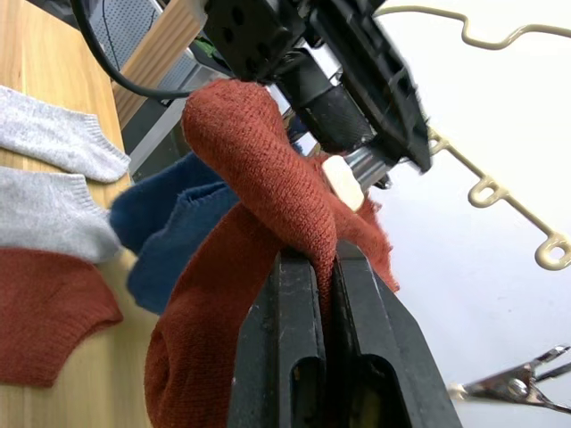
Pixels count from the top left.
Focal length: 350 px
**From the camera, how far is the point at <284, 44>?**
12.4 cm

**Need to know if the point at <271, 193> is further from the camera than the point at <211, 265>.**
no

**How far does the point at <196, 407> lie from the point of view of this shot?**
8.8 cm

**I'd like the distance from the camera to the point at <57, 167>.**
32.2 cm

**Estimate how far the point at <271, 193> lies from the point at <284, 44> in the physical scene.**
6.7 cm

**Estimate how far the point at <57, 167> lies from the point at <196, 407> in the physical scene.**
31.5 cm

